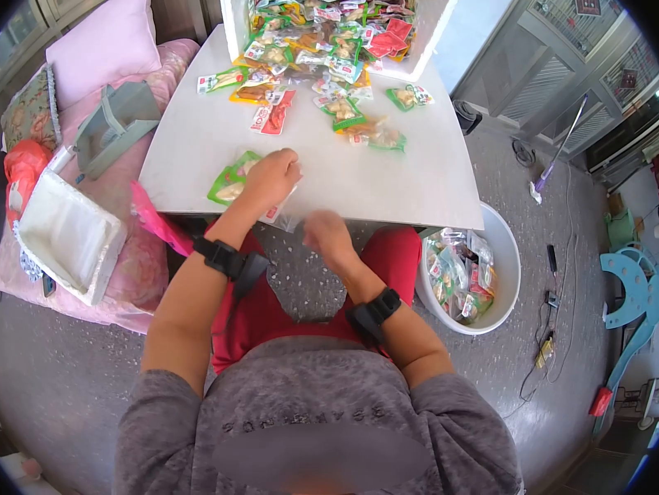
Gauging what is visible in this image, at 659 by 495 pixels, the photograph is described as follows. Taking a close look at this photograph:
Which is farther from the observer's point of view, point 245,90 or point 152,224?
point 245,90

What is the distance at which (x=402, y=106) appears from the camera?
55.8cm

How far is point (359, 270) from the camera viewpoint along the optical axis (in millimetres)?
379

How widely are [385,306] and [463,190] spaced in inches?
14.06

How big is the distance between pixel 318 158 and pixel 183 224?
1.329 ft

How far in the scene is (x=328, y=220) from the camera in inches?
15.44

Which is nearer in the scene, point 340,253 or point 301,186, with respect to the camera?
point 340,253

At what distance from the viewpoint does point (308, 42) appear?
0.496m

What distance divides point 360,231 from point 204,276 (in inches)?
29.40

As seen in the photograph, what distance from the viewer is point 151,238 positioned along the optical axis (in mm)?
538

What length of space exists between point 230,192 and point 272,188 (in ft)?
0.452

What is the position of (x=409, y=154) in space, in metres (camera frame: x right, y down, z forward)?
(0.182, -0.209, 0.521)

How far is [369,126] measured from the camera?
50.2 cm

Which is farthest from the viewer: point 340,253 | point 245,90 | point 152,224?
point 245,90

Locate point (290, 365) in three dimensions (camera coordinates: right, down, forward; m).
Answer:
(-0.043, 0.133, 0.259)

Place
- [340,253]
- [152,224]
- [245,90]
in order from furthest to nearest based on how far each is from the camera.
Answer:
[245,90]
[152,224]
[340,253]

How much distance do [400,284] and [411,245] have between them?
9.0 cm

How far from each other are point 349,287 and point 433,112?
53.5 cm

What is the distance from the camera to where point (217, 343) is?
0.422 meters

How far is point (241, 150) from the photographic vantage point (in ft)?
1.585

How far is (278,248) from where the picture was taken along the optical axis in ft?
3.001

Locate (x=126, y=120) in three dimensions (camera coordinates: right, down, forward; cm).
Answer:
(-58.4, -37.0, 47.9)
